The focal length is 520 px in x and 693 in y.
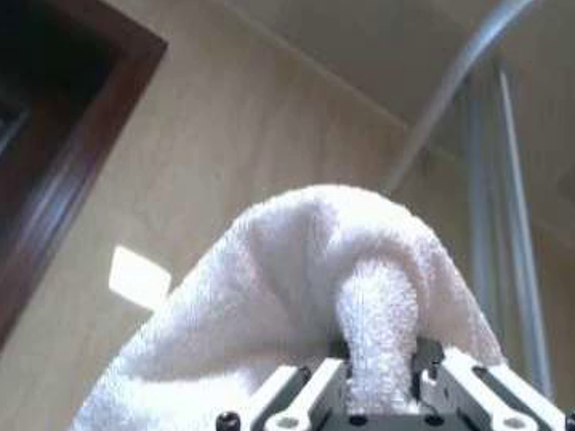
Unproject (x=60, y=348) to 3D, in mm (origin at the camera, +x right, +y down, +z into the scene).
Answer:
(-344, 152, 862)

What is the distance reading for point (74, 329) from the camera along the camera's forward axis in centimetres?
88.2

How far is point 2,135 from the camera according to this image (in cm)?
112.7

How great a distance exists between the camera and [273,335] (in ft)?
0.807

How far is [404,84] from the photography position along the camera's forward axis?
4.652 feet

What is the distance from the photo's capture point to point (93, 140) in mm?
1052

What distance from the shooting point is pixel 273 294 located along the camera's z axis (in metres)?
0.247

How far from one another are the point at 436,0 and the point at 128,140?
77.4cm

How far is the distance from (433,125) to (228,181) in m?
0.442

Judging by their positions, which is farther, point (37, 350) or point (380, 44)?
point (380, 44)

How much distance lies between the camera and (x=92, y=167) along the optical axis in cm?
102.1

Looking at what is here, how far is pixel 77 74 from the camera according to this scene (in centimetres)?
122.0

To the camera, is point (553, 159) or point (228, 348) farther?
point (553, 159)

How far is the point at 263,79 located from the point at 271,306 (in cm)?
114.0

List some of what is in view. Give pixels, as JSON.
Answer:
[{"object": "towel", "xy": [321, 290]}]

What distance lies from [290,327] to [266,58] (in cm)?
120.1

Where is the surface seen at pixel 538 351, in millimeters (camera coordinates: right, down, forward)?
(281, 115, 557)

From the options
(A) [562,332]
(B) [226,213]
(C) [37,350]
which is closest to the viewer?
(C) [37,350]
